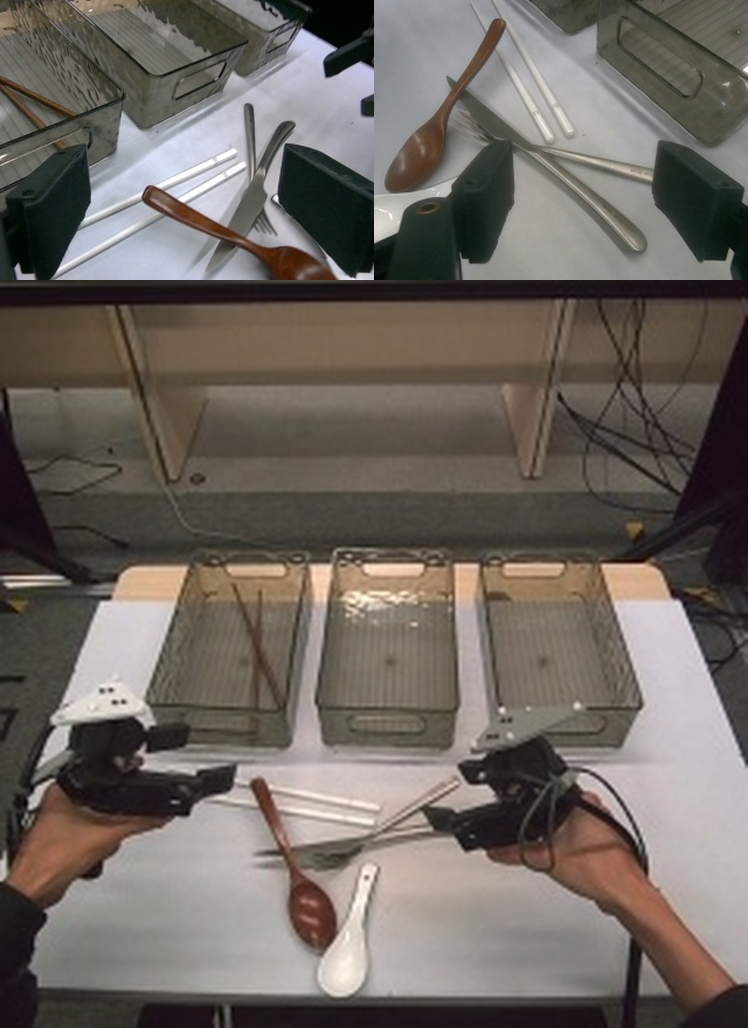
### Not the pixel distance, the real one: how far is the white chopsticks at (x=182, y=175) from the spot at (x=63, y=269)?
132 mm.

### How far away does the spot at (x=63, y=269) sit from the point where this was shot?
180 mm.

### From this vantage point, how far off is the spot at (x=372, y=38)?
253 mm.

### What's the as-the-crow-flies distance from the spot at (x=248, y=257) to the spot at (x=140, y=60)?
279 mm.

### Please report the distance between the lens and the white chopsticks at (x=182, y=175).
258 mm.

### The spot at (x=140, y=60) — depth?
356 mm.

